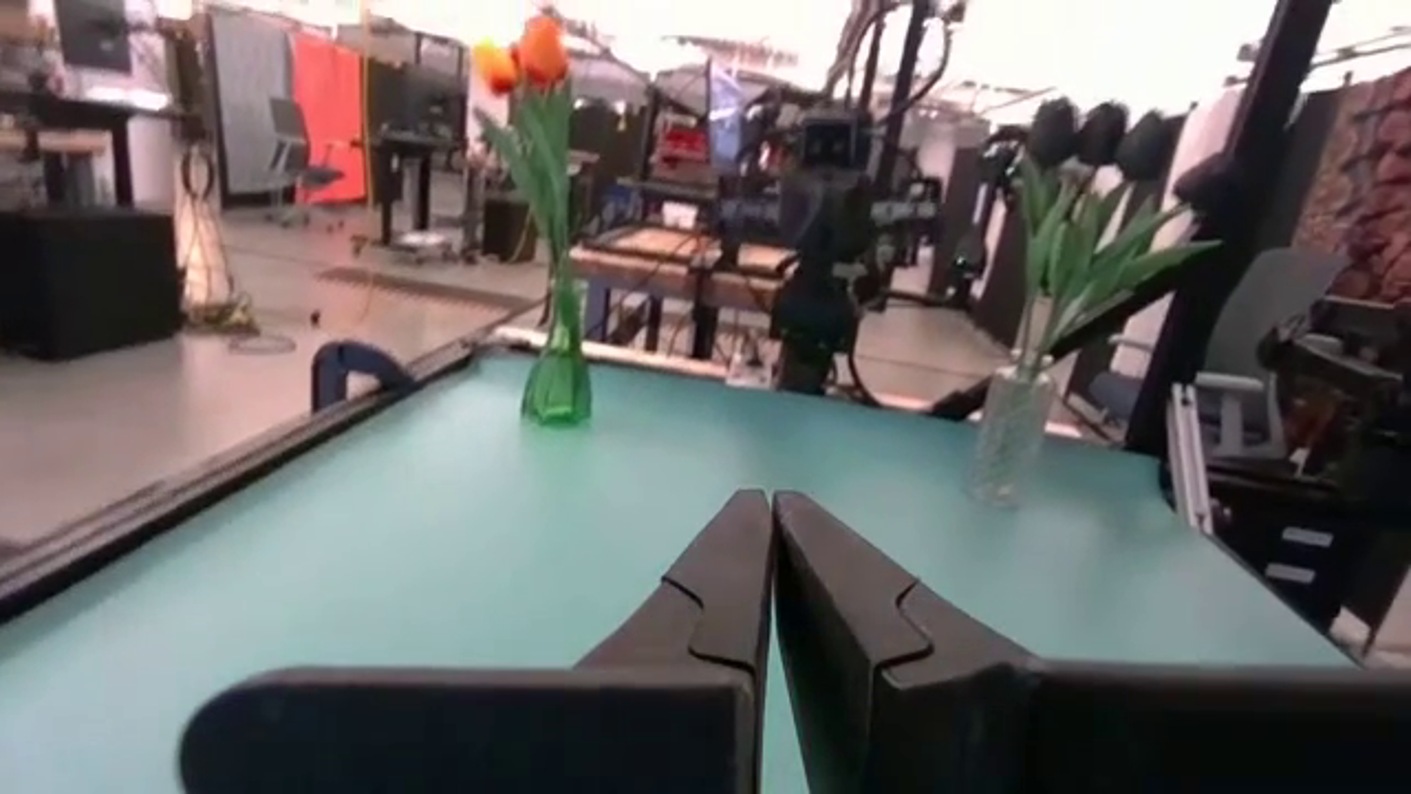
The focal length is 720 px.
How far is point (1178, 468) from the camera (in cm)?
67.8
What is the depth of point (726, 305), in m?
1.779
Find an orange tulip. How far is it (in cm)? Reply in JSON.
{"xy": [492, 58], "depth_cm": 56.5}
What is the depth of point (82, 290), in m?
2.853
